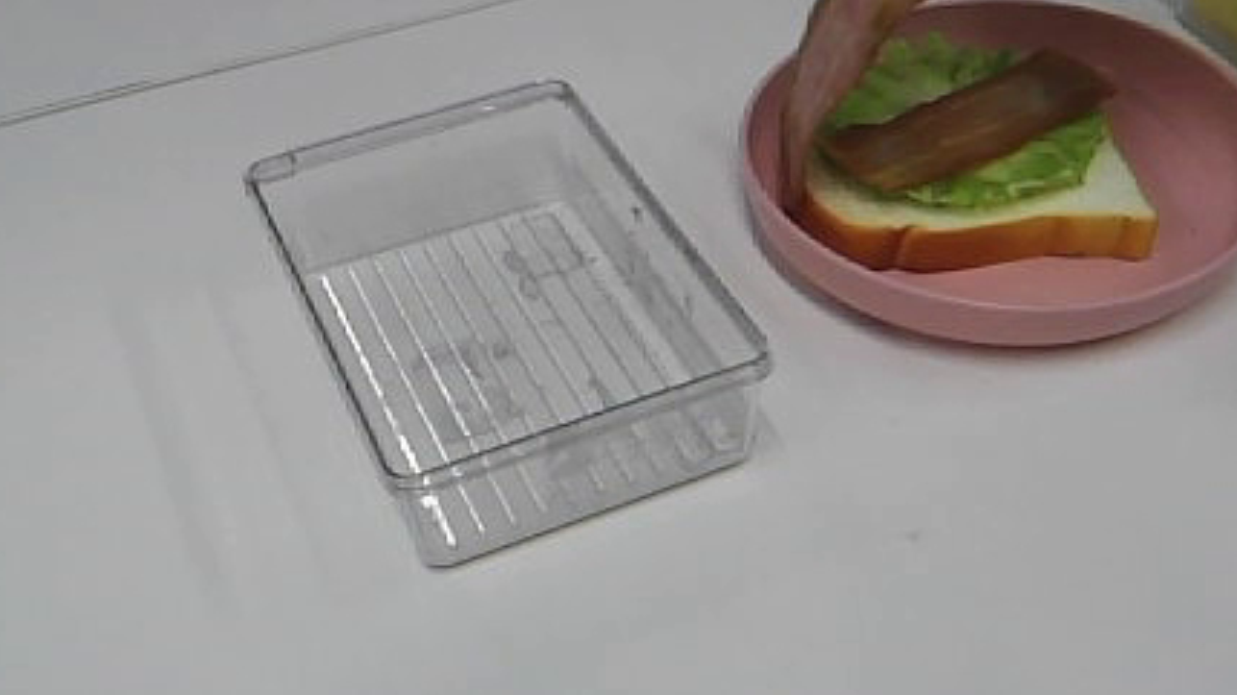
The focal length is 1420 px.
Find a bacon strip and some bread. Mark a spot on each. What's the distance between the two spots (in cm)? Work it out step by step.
Bacon strip: pixel (981, 122), depth: about 57.0 cm
Bread: pixel (1097, 217), depth: about 54.5 cm
Difference in the image plane: about 5.8 cm
Depth difference = 57.0 - 54.5 = 2.5 cm
Straight-line distance = sqrt(difference in the image plane^2 + depth difference^2) = sqrt(5.8^2 + 2.5^2) = 6.3 cm
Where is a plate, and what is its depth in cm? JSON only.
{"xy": [1192, 131], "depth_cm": 58.9}
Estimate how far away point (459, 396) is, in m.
0.53
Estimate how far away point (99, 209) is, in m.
0.61
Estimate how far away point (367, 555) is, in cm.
47.7
